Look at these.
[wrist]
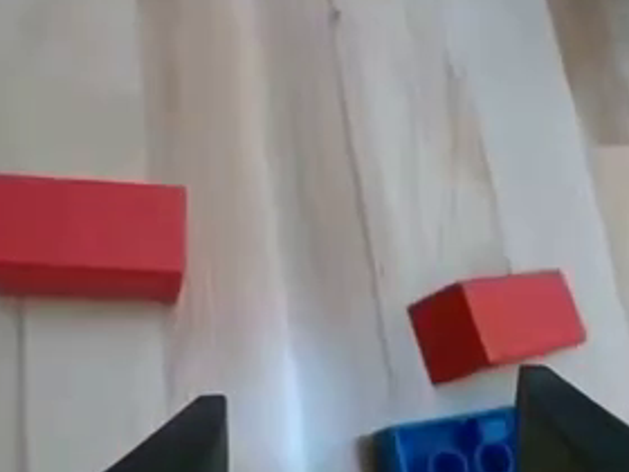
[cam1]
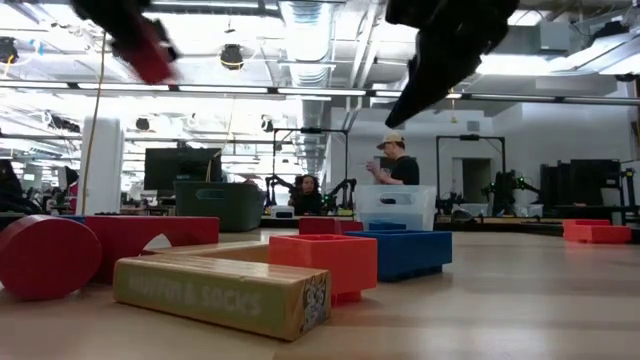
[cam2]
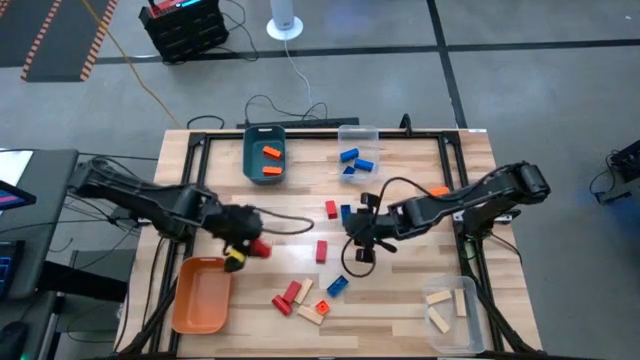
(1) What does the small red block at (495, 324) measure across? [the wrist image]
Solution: 31 millimeters.
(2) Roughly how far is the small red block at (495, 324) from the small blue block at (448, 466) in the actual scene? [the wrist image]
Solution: 50 millimeters.
